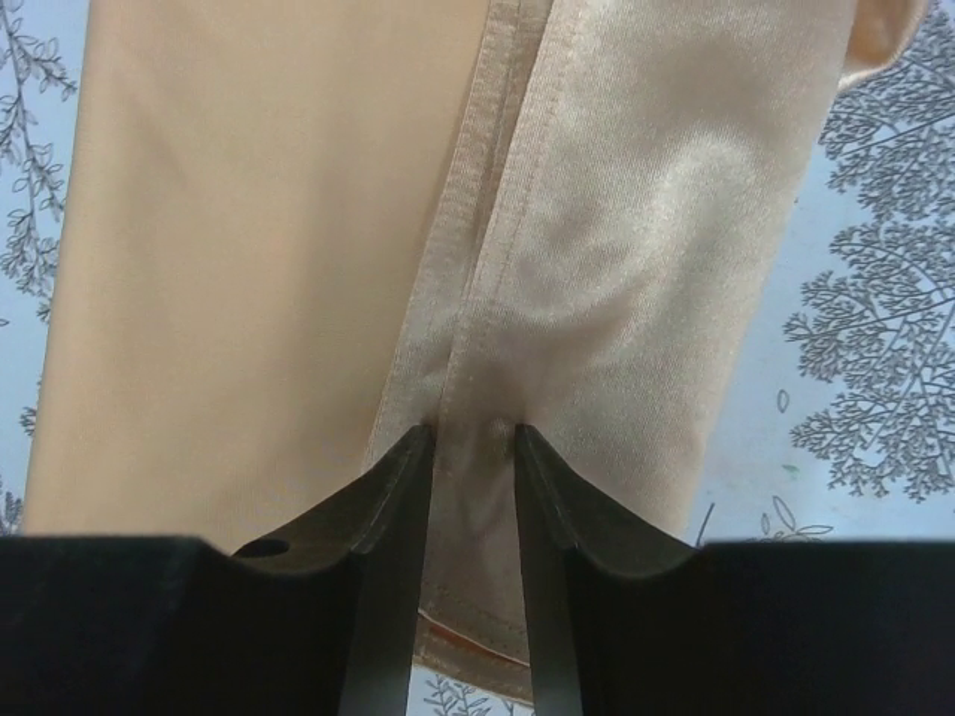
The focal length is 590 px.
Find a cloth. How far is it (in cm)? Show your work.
Pixel: (260, 313)
Endpoints: (62, 262), (735, 351)
Span in the image = sqrt((735 - 62)**2 + (351 - 262)**2) = 679 px
Real span ~ 18.0 cm
Depth = focal length * real span / span in the image = 590 * 18.0 / 679 = 15.6 cm
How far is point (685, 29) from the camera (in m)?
0.13
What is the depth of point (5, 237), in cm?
16.0
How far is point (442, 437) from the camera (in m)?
0.15
